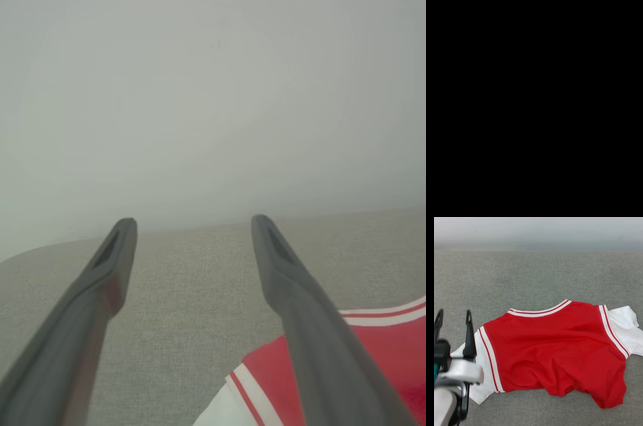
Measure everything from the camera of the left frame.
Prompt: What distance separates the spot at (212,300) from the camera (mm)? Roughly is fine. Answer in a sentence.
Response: The spot at (212,300) sits about 297 millimetres away.

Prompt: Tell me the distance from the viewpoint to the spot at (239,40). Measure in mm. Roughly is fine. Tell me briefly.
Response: Roughly 470 millimetres from the viewpoint.

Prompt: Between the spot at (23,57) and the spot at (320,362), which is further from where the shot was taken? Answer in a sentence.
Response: I think the spot at (23,57).

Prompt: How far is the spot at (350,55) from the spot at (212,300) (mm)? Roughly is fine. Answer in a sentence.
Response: My estimate is 461 millimetres.

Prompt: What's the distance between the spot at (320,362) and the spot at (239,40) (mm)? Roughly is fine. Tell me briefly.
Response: Roughly 520 millimetres.

